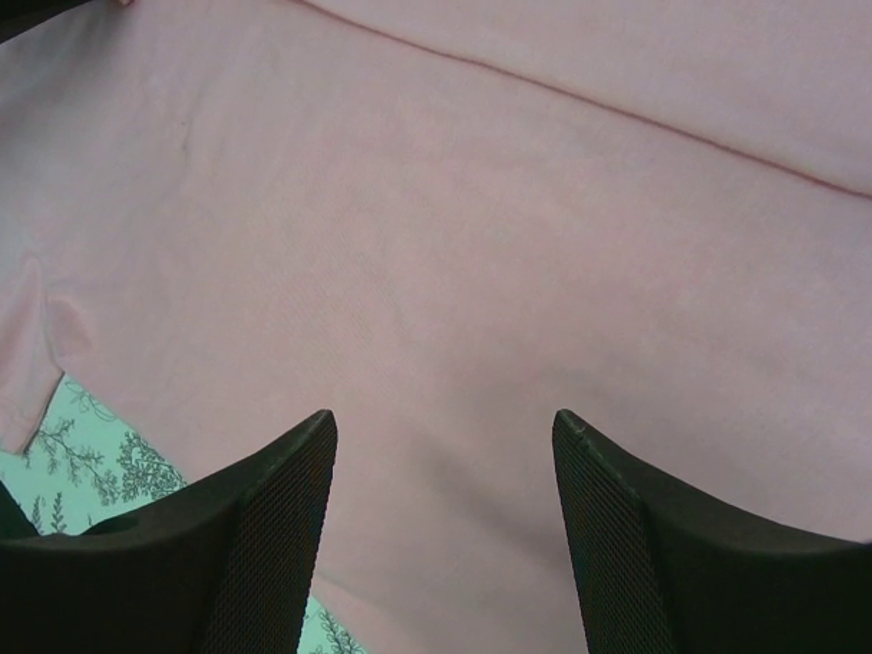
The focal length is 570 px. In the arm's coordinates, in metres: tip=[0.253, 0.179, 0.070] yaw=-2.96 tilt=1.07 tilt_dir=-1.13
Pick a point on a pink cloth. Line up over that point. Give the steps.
Pink cloth: pixel (277, 211)
Spot straight below the gripper: (513, 425)
Gap right in the image: about -0.110 m
Gap up in the image: about 0.098 m
Image right, in the arm's axes = (cos(yaw), sin(yaw)) = (cos(-2.96), sin(-2.96)) = (-0.984, -0.181)
Image up, in the arm's axes = (-sin(yaw), cos(yaw)) = (0.181, -0.984)
Move = gap right * image right + gap up * image up = -0.110 * (-0.984, -0.181) + 0.098 * (0.181, -0.984) = (0.126, -0.077) m
Target = tip + move = (0.253, 0.179) + (0.126, -0.077) = (0.379, 0.102) m
Distance to move = sqrt(0.126^2 + (-0.077)^2) = 0.148 m
Lined up to begin with (within 0.02 m)? 0.148 >= 0.02, so no
